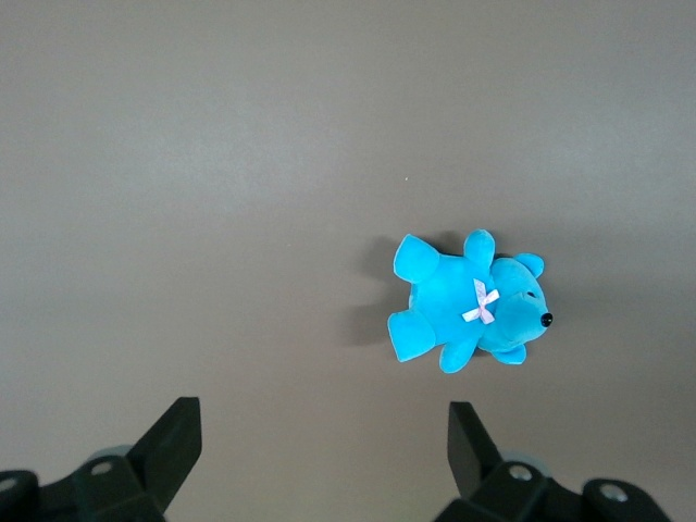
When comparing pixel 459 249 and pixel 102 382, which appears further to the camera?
pixel 102 382

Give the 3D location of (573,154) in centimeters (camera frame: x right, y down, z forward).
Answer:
(27.4, -13.8, 51.7)

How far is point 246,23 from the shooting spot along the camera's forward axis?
1.665 ft

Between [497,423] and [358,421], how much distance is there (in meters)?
0.194

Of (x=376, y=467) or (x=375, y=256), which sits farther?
(x=376, y=467)

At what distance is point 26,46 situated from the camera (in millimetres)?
525

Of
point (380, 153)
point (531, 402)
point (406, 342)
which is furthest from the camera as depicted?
point (531, 402)

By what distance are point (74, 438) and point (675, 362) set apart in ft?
2.810

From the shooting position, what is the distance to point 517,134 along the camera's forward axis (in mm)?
516

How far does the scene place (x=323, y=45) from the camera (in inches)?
19.99

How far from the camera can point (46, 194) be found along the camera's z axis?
55.7 centimetres

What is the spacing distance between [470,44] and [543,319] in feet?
1.095

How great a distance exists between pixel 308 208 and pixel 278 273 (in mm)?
95

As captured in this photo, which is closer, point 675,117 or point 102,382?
point 675,117

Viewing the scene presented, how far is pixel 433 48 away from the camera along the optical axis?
50.3 cm

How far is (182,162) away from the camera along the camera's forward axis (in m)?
0.541

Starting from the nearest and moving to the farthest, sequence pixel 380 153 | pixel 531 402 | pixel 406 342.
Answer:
1. pixel 406 342
2. pixel 380 153
3. pixel 531 402

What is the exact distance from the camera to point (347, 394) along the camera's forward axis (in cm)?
58.7

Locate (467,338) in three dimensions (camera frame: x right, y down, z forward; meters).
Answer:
(0.136, 0.084, 0.494)

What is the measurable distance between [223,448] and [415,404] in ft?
0.944

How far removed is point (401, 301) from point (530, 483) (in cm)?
47.3

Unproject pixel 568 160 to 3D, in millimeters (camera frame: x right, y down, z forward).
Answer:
(268, -131, 518)

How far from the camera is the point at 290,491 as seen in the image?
0.621 meters
